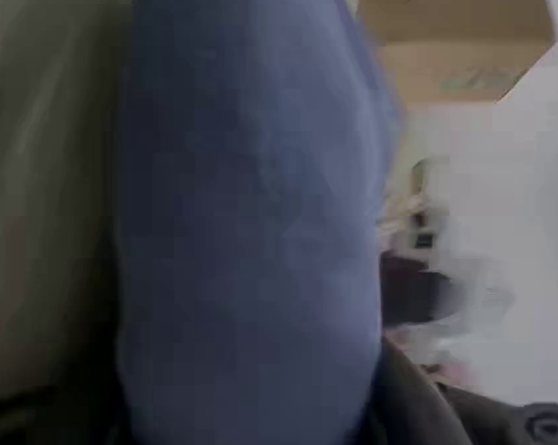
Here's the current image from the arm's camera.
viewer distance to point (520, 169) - 2.00 meters
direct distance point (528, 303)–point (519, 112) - 1.15 meters
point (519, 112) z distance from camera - 1.99 meters
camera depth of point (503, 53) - 0.75 meters
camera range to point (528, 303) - 1.97 meters
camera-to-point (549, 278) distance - 1.93 meters
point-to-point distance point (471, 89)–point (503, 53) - 0.26 meters
